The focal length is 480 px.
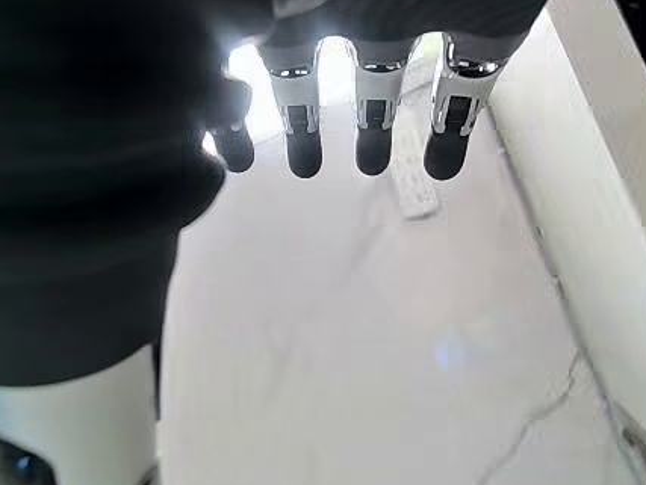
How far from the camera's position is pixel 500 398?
0.81 m

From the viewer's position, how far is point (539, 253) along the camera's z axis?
2.616 ft

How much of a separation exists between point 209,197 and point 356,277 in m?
0.84

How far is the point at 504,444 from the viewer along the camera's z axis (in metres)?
0.81

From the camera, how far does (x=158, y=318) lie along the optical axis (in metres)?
0.07

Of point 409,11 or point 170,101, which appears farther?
point 409,11

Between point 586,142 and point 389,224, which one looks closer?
point 586,142

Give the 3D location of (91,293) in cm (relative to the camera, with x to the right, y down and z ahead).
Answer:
(-2.9, 0.7, 6.1)

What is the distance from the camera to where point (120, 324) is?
0.07 meters

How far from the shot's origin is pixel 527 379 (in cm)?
79.8

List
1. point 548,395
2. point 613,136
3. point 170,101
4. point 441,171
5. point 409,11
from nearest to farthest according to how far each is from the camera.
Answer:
1. point 170,101
2. point 409,11
3. point 441,171
4. point 613,136
5. point 548,395

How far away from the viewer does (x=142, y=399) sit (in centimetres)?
7.6

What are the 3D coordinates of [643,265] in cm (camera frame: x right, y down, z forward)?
(21.0, 1.5, 31.1)

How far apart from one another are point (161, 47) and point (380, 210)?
85.5 cm

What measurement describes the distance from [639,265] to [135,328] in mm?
348

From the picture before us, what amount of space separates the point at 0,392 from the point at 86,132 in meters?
0.04

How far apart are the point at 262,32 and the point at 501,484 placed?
0.91m

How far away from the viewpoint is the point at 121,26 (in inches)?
1.90

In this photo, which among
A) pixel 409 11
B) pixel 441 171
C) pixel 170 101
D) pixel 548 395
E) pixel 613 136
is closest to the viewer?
pixel 170 101

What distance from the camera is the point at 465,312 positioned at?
2.747ft

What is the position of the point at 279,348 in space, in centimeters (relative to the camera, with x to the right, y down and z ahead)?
(-8.7, 21.3, 96.4)
